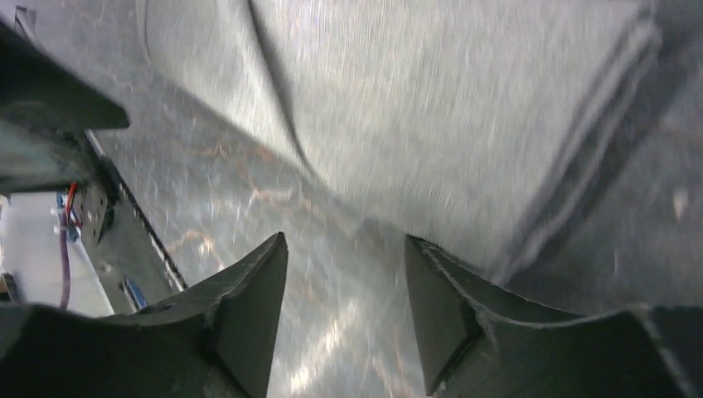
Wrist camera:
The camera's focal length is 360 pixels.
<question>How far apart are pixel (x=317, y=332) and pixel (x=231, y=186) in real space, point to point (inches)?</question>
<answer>4.2</answer>
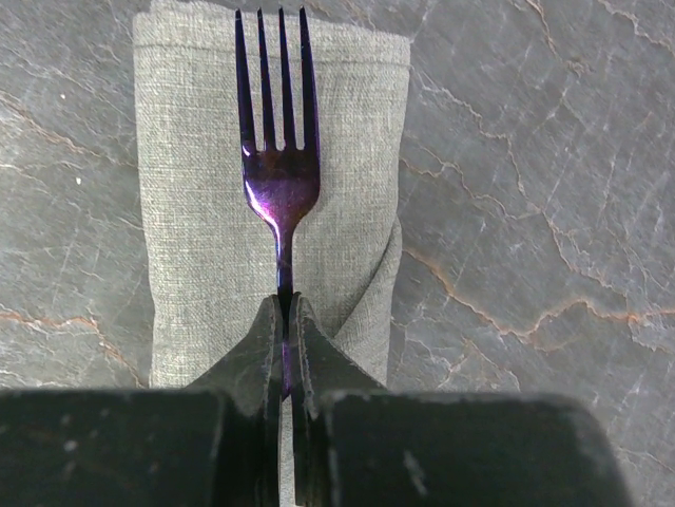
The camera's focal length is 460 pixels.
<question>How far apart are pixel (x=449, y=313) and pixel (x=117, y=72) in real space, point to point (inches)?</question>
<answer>6.6</answer>
